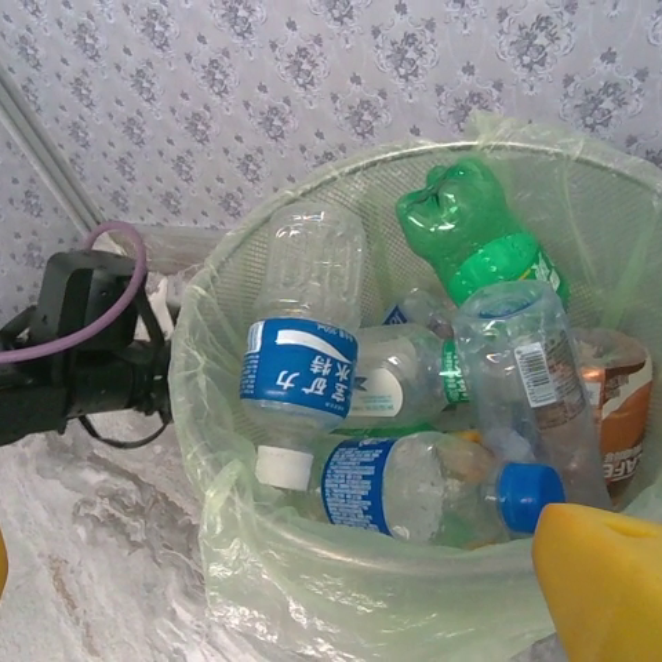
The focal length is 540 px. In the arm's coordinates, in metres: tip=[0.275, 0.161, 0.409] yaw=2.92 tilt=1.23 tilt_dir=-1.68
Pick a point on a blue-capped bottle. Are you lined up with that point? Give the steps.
Blue-capped bottle: pixel (428, 484)
Where the gripper would land if it went straight down: below the picture
Offset right in the picture ≈ 0.030 m
Offset up in the picture ≈ 0.087 m
Picture right, in the arm's axes = (cos(yaw), sin(yaw)) = (cos(2.92), sin(2.92)) = (-0.976, 0.220)
Picture up, in the arm's axes = (-sin(yaw), cos(yaw)) = (-0.220, -0.976)
Move = offset right × picture right + offset up × picture up = 0.030 × (-0.976, 0.220) + 0.087 × (-0.220, -0.976) = (-0.048, -0.078) m
New position = tip + move = (0.275, 0.161) + (-0.048, -0.078) = (0.227, 0.083) m
Length of the move = √((-0.048)² + (-0.078)²) = 0.092 m
Lined up (within 0.02 m)? 0.092 ≥ 0.02, so no
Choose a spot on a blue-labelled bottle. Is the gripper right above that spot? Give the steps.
Blue-labelled bottle: pixel (297, 350)
Where the gripper would land if it went straight down: below the picture
Offset right in the picture ≈ -0.021 m
Offset up in the picture ≈ 0.152 m
Picture right, in the arm's axes = (cos(yaw), sin(yaw)) = (cos(2.92), sin(2.92)) = (-0.976, 0.220)
Picture up, in the arm's axes = (-sin(yaw), cos(yaw)) = (-0.220, -0.976)
Move = offset right × picture right + offset up × picture up = -0.021 × (-0.976, 0.220) + 0.152 × (-0.220, -0.976) = (-0.013, -0.153) m
New position = tip + move = (0.275, 0.161) + (-0.013, -0.153) = (0.262, 0.008) m
Length of the move = √((-0.013)² + (-0.153)²) = 0.154 m
Lined up (within 0.02 m)? 0.154 ≥ 0.02, so no
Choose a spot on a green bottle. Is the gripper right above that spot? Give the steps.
Green bottle: pixel (479, 235)
Where the gripper would land if it went straight down: below the picture
Offset right in the picture ≈ 0.091 m
Offset up in the picture ≈ 0.217 m
Picture right, in the arm's axes = (cos(yaw), sin(yaw)) = (cos(2.92), sin(2.92)) = (-0.976, 0.220)
Picture up, in the arm's axes = (-sin(yaw), cos(yaw)) = (-0.220, -0.976)
Move = offset right × picture right + offset up × picture up = 0.091 × (-0.976, 0.220) + 0.217 × (-0.220, -0.976) = (-0.137, -0.192) m
New position = tip + move = (0.275, 0.161) + (-0.137, -0.192) = (0.138, -0.031) m
Length of the move = √((-0.137)² + (-0.192)²) = 0.236 m
Lined up (within 0.02 m)? 0.236 ≥ 0.02, so no
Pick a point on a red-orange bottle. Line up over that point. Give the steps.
Red-orange bottle: pixel (618, 400)
Where the gripper would land if it went straight down: below the picture
Offset right in the picture ≈ 0.139 m
Offset up in the picture ≈ 0.135 m
Picture right, in the arm's axes = (cos(yaw), sin(yaw)) = (cos(2.92), sin(2.92)) = (-0.976, 0.220)
Picture up, in the arm's axes = (-sin(yaw), cos(yaw)) = (-0.220, -0.976)
Move = offset right × picture right + offset up × picture up = 0.139 × (-0.976, 0.220) + 0.135 × (-0.220, -0.976) = (-0.165, -0.101) m
New position = tip + move = (0.275, 0.161) + (-0.165, -0.101) = (0.110, 0.060) m
Length of the move = √((-0.165)² + (-0.101)²) = 0.193 m
Already lined up (within 0.02 m)? 0.193 ≥ 0.02, so no
